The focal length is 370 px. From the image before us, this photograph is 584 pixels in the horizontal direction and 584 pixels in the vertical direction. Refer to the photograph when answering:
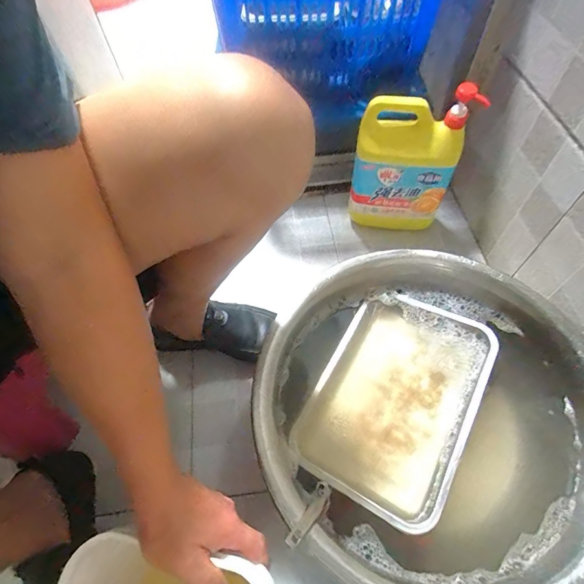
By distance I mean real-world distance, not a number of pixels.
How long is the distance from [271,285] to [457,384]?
487 mm

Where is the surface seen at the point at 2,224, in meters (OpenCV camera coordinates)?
(-0.201, -0.047, 0.257)

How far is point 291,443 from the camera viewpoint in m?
0.53

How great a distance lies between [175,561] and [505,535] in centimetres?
43.7

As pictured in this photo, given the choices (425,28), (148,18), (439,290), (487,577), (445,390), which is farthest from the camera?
(148,18)

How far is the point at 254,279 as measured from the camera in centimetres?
92.1

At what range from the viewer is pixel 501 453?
0.55 m

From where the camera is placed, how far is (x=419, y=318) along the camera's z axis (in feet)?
1.96

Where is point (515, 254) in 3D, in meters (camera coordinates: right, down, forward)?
(0.413, -0.069, 0.684)

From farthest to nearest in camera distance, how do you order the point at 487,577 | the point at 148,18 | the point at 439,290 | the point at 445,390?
the point at 148,18, the point at 439,290, the point at 445,390, the point at 487,577

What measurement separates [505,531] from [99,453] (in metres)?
0.61

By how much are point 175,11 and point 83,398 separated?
193.2 cm

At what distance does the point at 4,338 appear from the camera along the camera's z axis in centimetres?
49.5

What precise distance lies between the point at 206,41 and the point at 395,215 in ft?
4.75

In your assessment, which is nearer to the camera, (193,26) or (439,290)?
(439,290)

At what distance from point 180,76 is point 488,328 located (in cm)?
180.8

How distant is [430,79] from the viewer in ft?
3.44

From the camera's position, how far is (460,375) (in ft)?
1.81

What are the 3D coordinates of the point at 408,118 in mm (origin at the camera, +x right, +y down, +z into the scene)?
(198, -294, 627)

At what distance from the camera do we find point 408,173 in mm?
674

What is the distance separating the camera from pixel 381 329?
1.986 ft

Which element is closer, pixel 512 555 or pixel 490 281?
pixel 512 555
